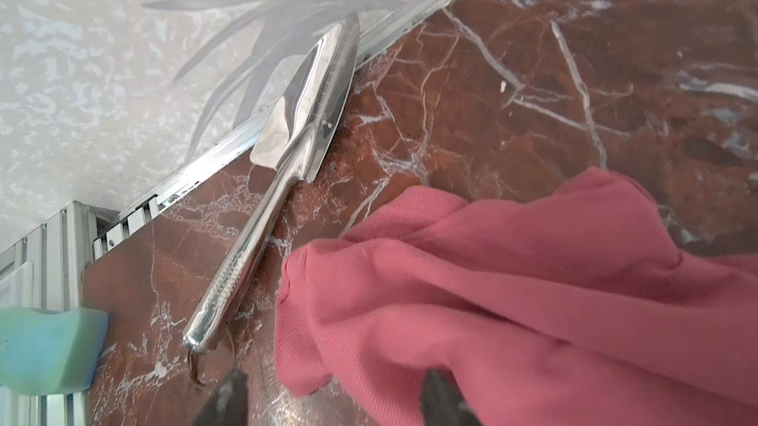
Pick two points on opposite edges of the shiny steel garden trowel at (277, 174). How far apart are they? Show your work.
True span: about 28.9 cm
Edge pixels: (191, 350), (356, 16)
Apparent span = sqrt((356 - 191)^2 + (350 - 16)^2) = 373 px
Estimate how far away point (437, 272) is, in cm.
20.4
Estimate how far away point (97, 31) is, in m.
0.305
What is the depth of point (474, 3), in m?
0.315
